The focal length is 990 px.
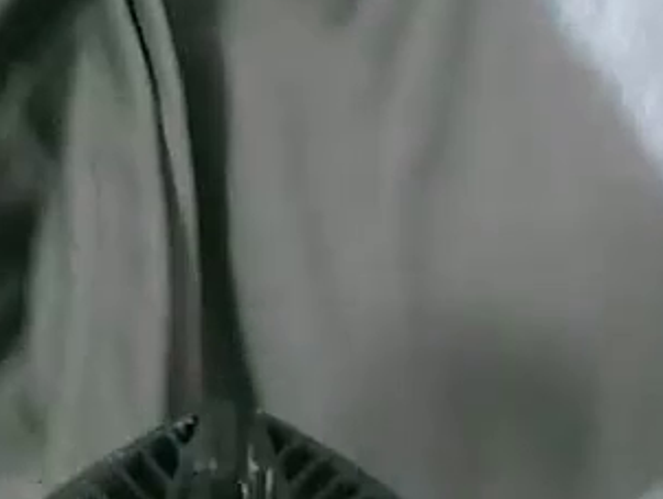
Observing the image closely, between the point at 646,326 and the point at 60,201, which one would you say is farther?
the point at 646,326

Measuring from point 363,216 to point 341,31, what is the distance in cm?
3.5

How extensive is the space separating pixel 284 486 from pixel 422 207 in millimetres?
90

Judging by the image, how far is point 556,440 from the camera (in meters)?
0.202

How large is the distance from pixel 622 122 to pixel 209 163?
0.284 ft

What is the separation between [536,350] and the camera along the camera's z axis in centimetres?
19.9

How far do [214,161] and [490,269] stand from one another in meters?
0.058

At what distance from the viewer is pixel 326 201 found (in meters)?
0.191

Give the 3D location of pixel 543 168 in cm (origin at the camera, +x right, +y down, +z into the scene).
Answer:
(4.2, -1.6, 19.8)

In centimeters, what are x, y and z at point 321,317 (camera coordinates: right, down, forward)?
(-0.2, 1.3, 19.1)

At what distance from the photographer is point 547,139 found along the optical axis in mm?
198

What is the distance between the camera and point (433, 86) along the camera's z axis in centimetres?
19.3

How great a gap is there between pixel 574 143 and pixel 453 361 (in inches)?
1.97

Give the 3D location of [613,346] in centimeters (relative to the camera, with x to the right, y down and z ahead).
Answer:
(5.7, 2.0, 20.2)

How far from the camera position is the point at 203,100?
18.5cm

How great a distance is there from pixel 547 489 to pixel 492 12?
97 mm

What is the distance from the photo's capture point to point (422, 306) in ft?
0.641

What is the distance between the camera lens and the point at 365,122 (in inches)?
7.55

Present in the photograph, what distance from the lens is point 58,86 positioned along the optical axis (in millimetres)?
177

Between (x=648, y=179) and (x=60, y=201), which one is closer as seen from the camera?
(x=60, y=201)
